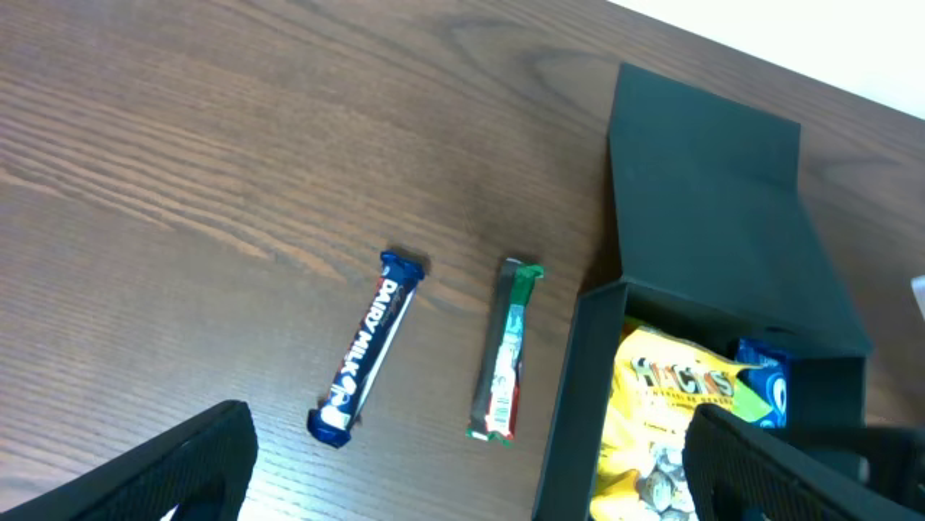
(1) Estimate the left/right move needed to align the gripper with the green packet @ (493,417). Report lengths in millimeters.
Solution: right by 20 millimeters
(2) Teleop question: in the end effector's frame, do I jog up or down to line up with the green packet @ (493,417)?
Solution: down
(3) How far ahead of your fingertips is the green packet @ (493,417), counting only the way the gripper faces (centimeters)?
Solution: 18.5 centimeters
